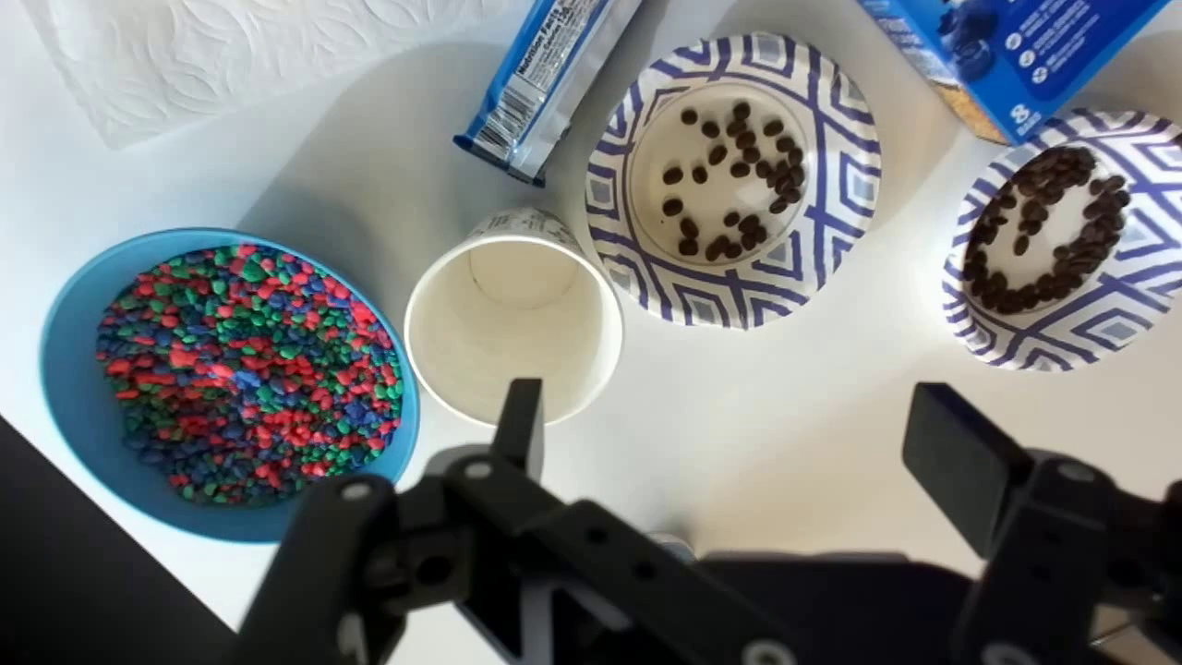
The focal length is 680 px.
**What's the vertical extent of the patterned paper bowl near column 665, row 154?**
Approximately 1.4 inches.

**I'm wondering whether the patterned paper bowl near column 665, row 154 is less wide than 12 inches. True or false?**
True.

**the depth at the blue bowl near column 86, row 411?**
Approximately 13.4 inches.

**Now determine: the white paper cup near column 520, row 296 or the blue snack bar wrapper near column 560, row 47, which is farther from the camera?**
The white paper cup.

